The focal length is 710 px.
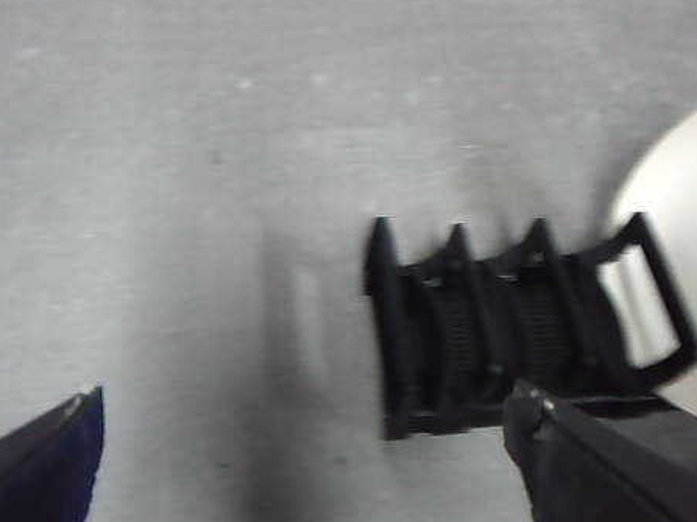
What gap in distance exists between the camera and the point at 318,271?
0.522 meters

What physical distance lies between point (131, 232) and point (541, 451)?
45.5cm

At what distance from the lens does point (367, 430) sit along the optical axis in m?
0.459

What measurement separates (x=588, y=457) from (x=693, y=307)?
409mm

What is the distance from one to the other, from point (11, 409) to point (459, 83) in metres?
0.451

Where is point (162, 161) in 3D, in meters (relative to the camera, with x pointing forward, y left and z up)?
(0.568, 0.151, 0.081)

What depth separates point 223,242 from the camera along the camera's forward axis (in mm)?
530

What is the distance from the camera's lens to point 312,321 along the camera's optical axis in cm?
49.9

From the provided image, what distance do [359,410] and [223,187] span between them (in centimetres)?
21.1

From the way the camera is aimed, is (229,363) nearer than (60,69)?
Yes

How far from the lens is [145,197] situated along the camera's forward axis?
1.793 feet

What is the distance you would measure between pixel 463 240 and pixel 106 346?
0.249 meters

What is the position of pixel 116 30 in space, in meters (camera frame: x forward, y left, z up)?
(0.648, 0.215, 0.214)

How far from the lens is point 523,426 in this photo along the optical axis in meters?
0.128

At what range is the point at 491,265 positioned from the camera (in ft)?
1.635

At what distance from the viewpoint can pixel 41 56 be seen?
0.622 metres

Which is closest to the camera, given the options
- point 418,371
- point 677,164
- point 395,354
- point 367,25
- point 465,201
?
point 395,354

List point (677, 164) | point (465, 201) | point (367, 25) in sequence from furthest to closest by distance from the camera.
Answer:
point (367, 25) → point (465, 201) → point (677, 164)

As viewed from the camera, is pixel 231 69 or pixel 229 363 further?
pixel 231 69

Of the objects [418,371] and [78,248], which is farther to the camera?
[78,248]

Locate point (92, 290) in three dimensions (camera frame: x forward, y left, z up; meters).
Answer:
(0.497, 0.183, -0.021)

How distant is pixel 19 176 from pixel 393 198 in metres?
0.296

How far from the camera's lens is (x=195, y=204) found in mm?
546
